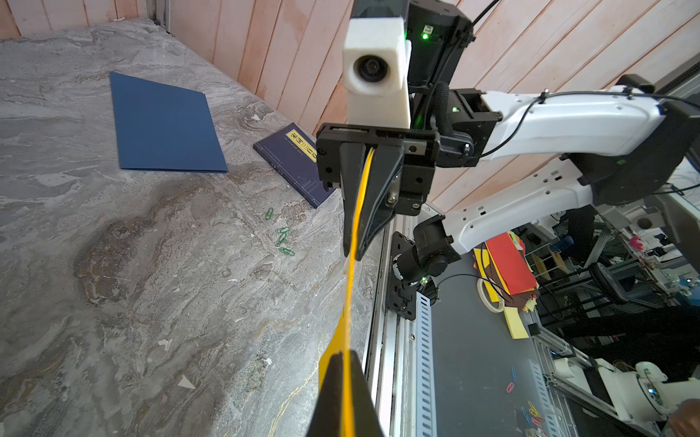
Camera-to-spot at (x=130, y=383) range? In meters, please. About 0.251 m
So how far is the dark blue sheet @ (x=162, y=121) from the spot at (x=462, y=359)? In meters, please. About 0.708 m
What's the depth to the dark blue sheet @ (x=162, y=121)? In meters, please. About 0.432 m
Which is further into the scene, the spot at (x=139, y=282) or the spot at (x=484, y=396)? The spot at (x=484, y=396)
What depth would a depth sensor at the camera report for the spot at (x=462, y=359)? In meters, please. About 0.498 m
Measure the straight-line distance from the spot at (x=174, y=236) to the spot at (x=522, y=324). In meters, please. About 0.836 m
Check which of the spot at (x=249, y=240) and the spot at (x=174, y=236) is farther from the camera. The spot at (x=249, y=240)
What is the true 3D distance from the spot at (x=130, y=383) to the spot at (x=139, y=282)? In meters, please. About 0.103 m
